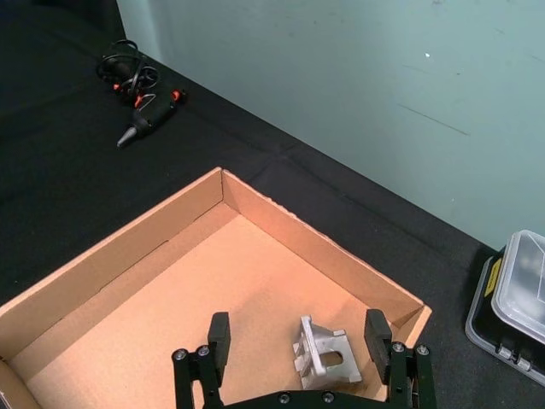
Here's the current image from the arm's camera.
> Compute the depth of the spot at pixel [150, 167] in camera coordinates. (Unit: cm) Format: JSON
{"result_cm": 34.8}
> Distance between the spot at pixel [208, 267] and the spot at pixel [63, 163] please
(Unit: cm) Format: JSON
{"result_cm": 19.7}
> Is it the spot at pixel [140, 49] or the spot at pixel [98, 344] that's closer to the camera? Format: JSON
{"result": "spot at pixel [98, 344]"}
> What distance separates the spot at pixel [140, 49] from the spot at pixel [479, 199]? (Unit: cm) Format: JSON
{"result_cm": 96.2}
